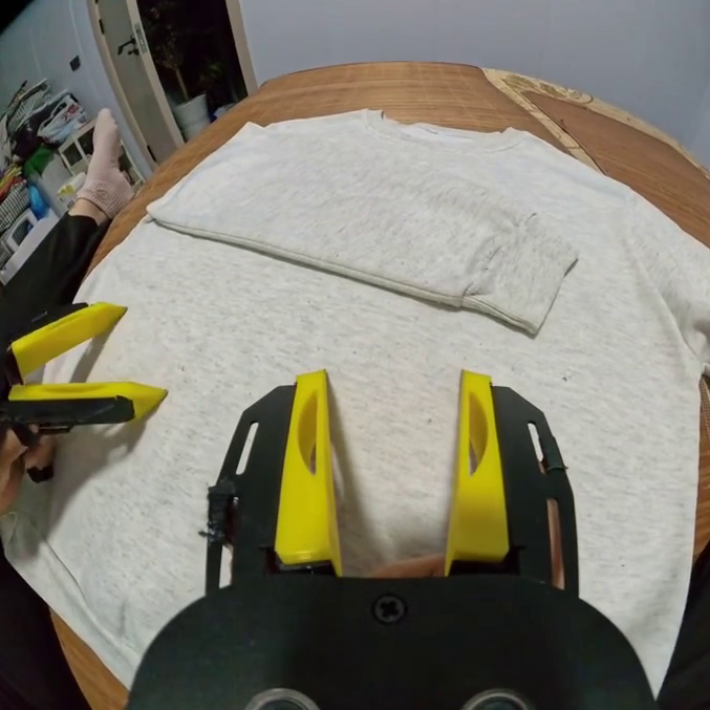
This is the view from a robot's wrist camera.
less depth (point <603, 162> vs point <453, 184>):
Point <453, 184>.
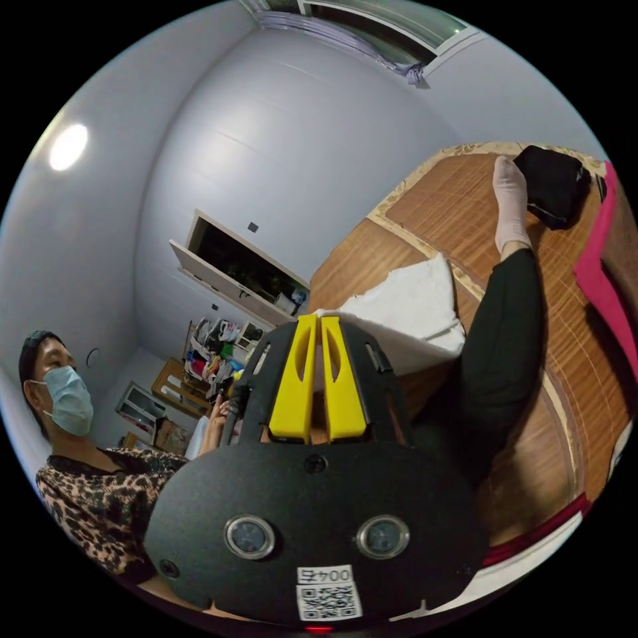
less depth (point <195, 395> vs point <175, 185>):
Point <175, 185>.
